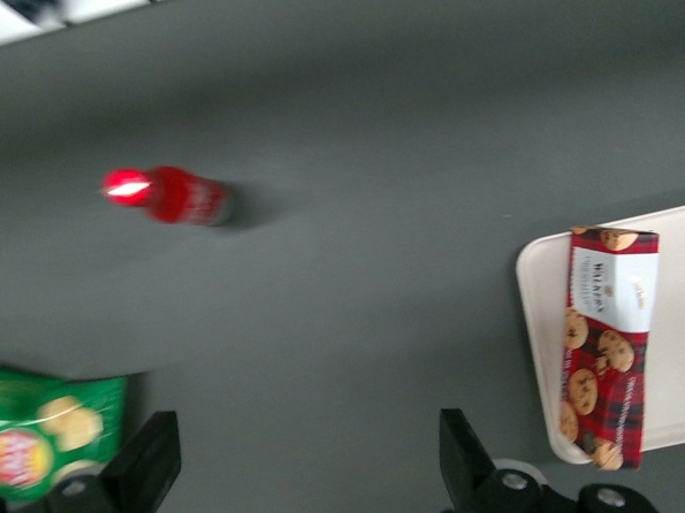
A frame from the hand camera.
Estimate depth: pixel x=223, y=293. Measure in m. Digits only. 0.501
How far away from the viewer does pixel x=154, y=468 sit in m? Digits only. 0.126
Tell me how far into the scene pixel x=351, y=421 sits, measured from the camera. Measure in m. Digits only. 0.510
